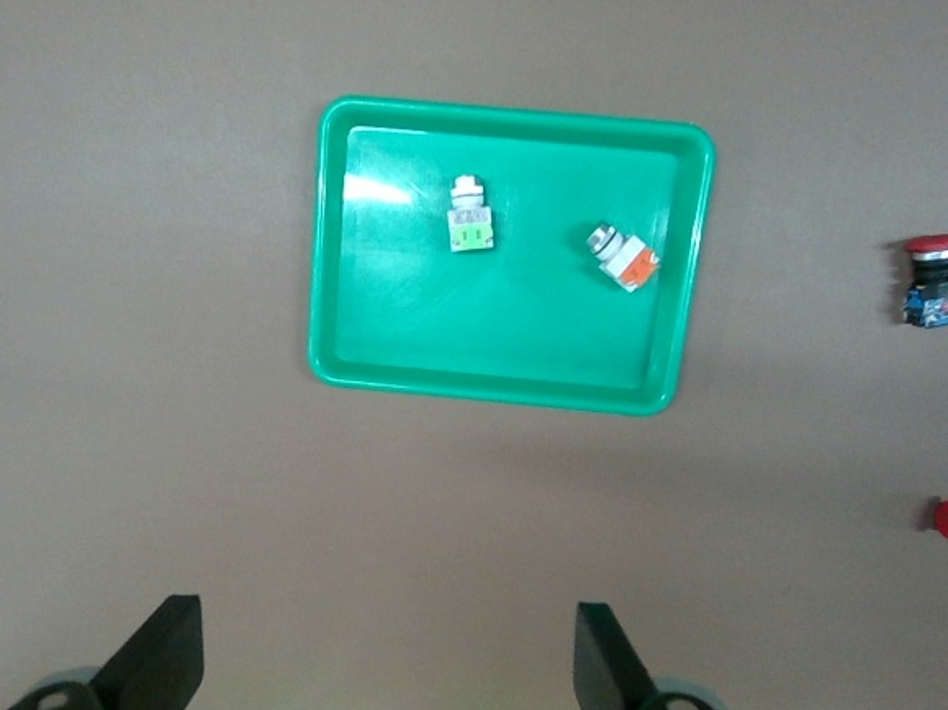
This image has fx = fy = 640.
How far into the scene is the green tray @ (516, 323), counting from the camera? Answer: 59.4 centimetres
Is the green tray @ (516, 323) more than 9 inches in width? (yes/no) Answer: Yes
